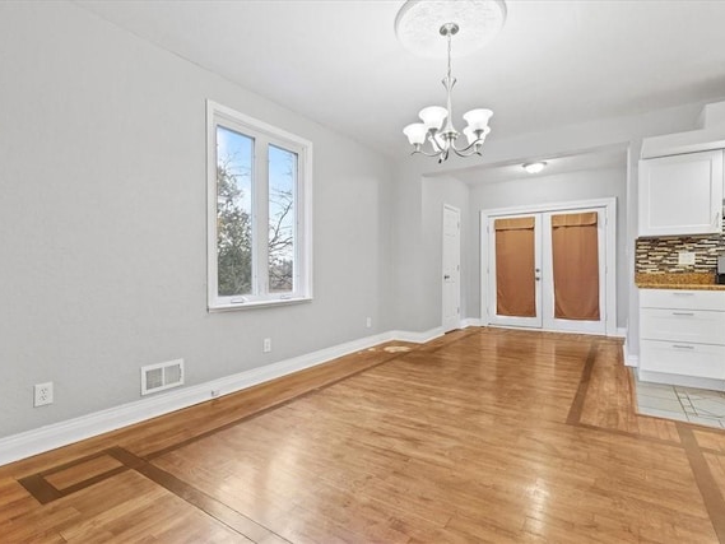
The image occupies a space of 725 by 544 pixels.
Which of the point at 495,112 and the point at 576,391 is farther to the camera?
the point at 495,112

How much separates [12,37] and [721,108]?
17.4ft

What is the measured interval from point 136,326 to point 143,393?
1.59 feet

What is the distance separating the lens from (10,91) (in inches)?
84.8

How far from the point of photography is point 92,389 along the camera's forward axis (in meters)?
2.45

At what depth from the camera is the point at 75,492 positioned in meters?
1.82

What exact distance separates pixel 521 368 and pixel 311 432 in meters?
2.54

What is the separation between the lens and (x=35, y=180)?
2232mm

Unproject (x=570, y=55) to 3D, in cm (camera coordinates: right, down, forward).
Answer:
(162, -169, 281)

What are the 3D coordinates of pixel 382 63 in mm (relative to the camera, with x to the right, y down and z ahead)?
(170, -1698, 2980)

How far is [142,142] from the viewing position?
272 cm

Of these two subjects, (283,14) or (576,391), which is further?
(576,391)

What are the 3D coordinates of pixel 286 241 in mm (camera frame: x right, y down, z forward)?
(-822, -333, 4010)

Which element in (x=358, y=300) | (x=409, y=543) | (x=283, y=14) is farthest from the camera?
(x=358, y=300)

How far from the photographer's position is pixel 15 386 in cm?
216

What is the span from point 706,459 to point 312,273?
347 centimetres

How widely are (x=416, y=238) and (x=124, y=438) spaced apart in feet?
13.4

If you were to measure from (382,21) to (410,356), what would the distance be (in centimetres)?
346

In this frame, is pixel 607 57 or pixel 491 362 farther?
pixel 491 362

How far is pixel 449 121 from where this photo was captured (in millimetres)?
2605

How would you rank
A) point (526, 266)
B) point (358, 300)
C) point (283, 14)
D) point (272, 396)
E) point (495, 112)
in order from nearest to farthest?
point (283, 14) < point (272, 396) < point (495, 112) < point (358, 300) < point (526, 266)

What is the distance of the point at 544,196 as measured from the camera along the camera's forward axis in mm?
6299

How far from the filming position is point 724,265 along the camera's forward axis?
3.27 m
